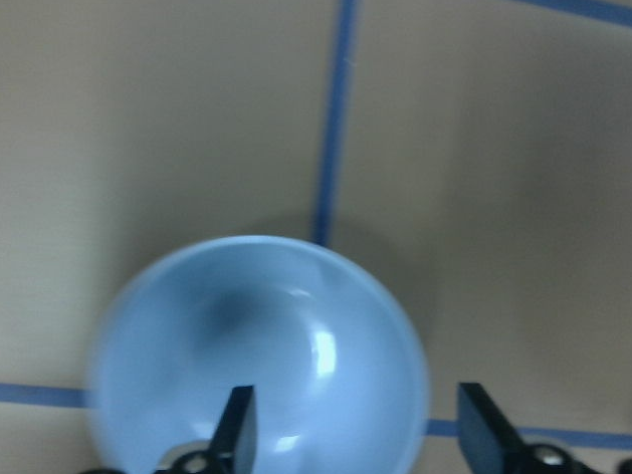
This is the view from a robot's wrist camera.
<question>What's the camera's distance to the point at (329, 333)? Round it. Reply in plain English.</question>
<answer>24 centimetres, roughly.</answer>
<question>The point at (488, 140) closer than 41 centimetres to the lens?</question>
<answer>Yes.</answer>
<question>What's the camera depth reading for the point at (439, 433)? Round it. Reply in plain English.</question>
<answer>About 25 centimetres from the camera.</answer>
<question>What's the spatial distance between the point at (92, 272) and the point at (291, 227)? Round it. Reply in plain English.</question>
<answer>About 10 centimetres, straight-line.</answer>
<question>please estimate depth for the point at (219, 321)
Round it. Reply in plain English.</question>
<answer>23 centimetres or so.</answer>
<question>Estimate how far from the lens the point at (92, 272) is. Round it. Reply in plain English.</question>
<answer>That's 22 centimetres.</answer>
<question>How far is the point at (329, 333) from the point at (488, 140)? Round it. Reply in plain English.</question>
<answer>Roughly 13 centimetres in a straight line.</answer>
